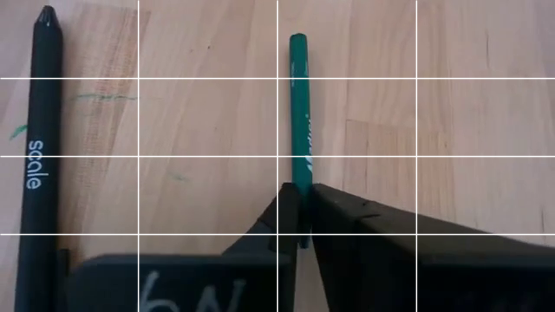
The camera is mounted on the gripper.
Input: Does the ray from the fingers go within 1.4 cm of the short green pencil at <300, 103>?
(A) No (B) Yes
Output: (A)
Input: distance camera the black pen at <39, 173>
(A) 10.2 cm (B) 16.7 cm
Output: (A)
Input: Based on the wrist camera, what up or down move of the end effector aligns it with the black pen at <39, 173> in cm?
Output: up by 1.4 cm
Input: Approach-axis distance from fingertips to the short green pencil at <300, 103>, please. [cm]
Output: 2.0 cm
